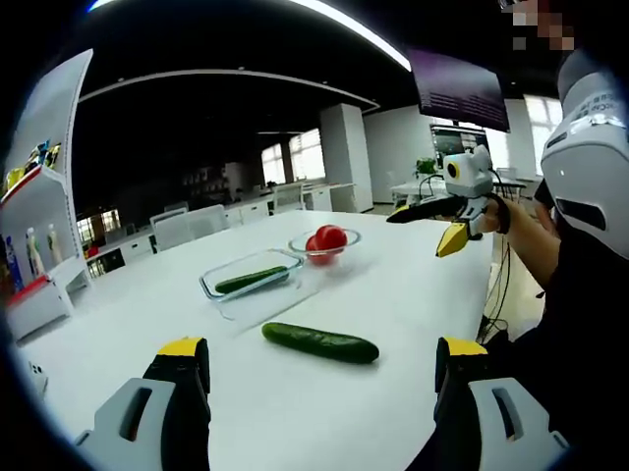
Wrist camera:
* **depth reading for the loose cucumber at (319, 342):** 22.3cm
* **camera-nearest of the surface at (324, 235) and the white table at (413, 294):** The white table at (413, 294)
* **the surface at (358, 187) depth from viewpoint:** 427.1cm
